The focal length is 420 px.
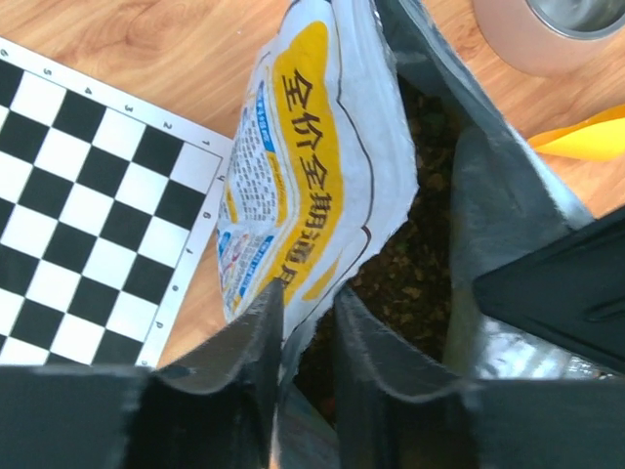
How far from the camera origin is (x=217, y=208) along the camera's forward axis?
0.394m

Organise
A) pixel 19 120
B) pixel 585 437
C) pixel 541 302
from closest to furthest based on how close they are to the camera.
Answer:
pixel 585 437, pixel 541 302, pixel 19 120

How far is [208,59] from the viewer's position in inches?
15.48

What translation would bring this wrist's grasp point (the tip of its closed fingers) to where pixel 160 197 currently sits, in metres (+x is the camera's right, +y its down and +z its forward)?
(-0.138, -0.052, 0.238)

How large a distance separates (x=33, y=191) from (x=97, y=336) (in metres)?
0.142

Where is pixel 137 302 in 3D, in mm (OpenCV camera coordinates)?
(-161, 62, 385)

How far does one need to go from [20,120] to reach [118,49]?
0.349 feet

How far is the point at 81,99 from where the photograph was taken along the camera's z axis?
37.6cm

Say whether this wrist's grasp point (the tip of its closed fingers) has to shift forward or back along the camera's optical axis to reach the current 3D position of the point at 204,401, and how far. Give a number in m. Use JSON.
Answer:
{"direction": "back", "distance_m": 0.104}

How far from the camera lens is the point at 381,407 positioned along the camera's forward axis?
63 mm

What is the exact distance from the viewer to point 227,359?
81 mm

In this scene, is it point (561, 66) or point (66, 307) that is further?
point (561, 66)

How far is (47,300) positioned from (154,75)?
22.5 cm

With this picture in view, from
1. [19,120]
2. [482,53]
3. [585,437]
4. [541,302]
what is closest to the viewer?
[585,437]

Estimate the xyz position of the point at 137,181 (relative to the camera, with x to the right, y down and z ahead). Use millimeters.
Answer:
(-160, -49, 384)

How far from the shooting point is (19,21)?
0.368 metres

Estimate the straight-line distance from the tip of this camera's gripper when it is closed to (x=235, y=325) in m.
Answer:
0.051

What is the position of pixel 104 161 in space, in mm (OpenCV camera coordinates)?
(-188, -66, 380)

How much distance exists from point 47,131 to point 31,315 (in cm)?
16.4

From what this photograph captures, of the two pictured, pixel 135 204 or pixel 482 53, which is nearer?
pixel 135 204

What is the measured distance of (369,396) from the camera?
0.242 ft

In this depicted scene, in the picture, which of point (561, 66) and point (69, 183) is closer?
point (69, 183)

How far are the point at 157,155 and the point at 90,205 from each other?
75 millimetres

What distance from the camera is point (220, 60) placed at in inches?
15.53

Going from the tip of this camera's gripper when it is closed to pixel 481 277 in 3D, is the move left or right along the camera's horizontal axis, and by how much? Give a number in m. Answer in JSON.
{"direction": "right", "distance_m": 0.061}

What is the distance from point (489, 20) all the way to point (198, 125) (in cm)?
31.1

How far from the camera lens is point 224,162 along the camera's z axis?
0.394 m
